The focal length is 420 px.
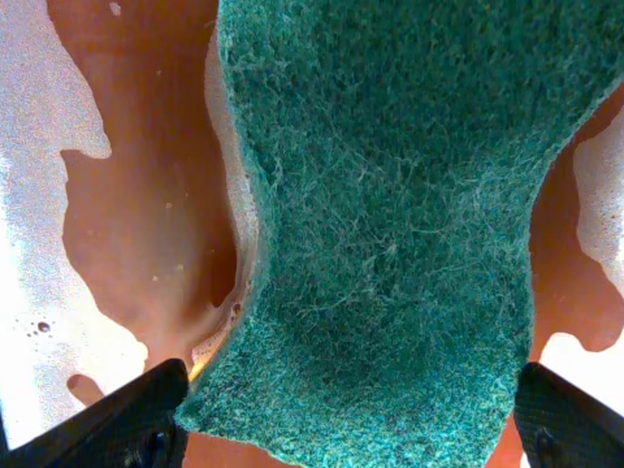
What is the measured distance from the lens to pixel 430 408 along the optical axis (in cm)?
8.4

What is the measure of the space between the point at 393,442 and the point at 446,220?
48mm

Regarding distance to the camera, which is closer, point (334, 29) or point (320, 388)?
point (334, 29)

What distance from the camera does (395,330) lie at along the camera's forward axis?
0.080 m

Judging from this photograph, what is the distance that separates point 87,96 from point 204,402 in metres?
0.067

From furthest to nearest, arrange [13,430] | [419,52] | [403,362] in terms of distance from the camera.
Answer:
[13,430], [403,362], [419,52]

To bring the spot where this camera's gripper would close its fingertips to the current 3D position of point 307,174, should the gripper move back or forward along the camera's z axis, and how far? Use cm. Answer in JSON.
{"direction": "back", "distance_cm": 2.1}

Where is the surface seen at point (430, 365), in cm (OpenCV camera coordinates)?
(2.4, 2.6, 8.2)

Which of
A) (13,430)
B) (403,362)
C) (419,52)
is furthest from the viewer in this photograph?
(13,430)

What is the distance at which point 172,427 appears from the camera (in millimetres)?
91

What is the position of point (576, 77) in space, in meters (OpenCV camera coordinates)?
(0.041, -0.025, 0.062)

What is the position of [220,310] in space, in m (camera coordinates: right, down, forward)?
(-0.022, 0.019, 0.106)

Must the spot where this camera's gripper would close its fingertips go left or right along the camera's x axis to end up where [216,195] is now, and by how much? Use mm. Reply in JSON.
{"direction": "left", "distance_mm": 29}

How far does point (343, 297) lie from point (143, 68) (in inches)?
2.38

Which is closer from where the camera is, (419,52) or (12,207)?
(419,52)

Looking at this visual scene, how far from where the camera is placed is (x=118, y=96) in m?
0.090

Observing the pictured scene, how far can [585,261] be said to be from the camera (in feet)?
0.301

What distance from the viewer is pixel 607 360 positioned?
9.9 cm

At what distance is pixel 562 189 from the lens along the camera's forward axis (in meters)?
0.087

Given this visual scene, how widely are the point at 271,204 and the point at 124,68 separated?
0.043 meters

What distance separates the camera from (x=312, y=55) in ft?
0.211

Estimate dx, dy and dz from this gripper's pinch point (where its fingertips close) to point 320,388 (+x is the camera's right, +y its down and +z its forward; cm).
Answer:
(-0.7, -0.3, -1.1)

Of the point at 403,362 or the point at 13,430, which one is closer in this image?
the point at 403,362

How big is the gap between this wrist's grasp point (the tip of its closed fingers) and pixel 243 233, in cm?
4.2

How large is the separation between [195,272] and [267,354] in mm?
30

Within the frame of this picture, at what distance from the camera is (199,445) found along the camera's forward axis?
0.122 m

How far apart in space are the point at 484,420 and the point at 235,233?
0.068m
